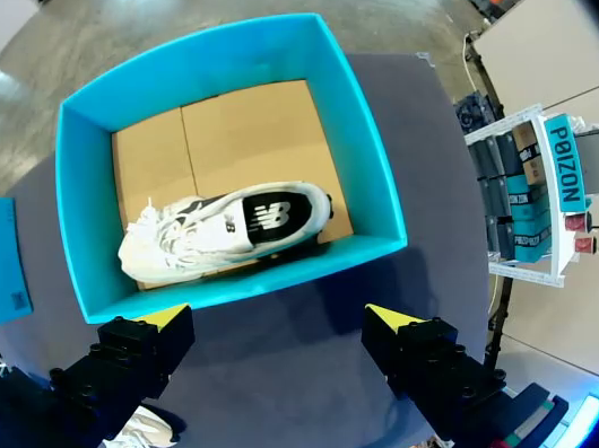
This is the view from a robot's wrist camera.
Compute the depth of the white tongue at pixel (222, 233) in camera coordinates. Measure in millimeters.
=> Somewhere near 236 mm.
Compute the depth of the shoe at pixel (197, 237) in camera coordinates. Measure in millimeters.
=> Somewhere near 242 mm.
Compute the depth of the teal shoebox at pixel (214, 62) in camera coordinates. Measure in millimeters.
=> Somewhere near 261 mm.
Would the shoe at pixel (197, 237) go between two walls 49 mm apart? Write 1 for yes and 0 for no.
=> 0
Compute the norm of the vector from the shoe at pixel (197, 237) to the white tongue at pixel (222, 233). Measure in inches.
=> Around 1.2 in.
